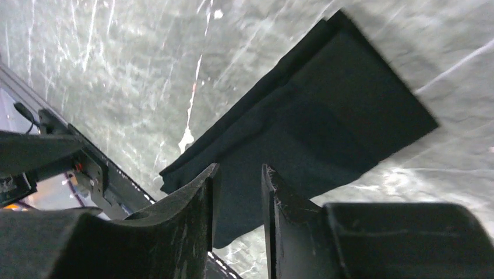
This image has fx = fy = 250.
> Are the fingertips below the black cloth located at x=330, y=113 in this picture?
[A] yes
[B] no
[A] yes
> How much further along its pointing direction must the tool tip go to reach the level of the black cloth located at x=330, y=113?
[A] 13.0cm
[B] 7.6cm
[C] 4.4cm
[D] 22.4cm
[C] 4.4cm
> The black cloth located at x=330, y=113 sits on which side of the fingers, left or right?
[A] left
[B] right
[B] right
